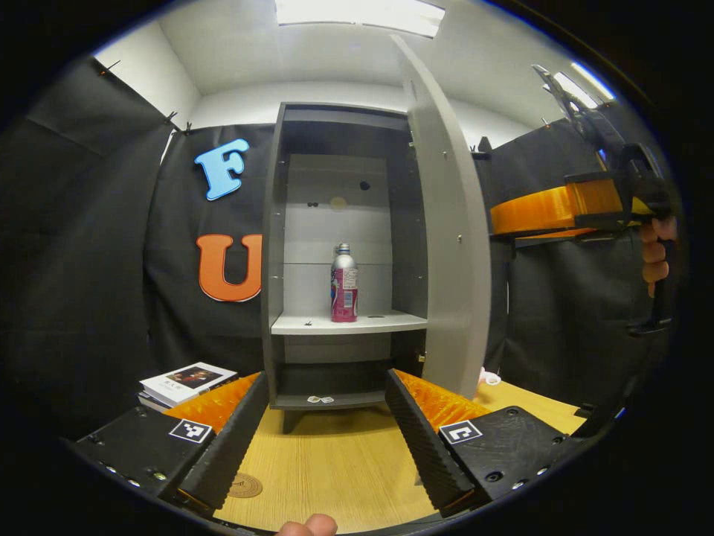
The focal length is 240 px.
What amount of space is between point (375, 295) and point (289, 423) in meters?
0.508

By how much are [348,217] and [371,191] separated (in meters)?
0.136

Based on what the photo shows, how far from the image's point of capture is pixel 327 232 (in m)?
0.738

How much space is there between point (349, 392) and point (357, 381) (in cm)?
7.0

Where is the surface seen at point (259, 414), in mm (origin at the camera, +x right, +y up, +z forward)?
(-57, -102, 110)

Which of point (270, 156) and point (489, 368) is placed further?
point (489, 368)

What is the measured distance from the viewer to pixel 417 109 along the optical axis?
0.452 meters

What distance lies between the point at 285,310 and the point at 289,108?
2.202ft

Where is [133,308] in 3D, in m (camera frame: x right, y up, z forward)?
(-0.850, -0.180, 0.599)

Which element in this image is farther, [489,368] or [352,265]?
[489,368]

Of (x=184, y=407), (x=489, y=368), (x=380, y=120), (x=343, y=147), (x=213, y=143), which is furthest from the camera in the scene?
(x=489, y=368)

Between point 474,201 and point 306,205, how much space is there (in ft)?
1.749

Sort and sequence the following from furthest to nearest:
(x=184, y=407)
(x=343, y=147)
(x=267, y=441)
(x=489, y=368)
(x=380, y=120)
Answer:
(x=489, y=368)
(x=343, y=147)
(x=380, y=120)
(x=267, y=441)
(x=184, y=407)

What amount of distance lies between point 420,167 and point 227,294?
0.808 m

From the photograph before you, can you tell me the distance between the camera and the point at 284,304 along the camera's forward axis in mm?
702

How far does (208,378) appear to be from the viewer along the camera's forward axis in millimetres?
504

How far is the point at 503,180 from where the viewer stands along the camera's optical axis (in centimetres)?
97.2

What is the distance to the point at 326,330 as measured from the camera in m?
0.443

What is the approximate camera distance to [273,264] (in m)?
0.491

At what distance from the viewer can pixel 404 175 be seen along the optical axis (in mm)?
623

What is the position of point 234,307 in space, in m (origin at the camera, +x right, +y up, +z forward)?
(-0.459, -0.172, 0.802)

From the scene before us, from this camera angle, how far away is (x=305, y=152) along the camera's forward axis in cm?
71.5
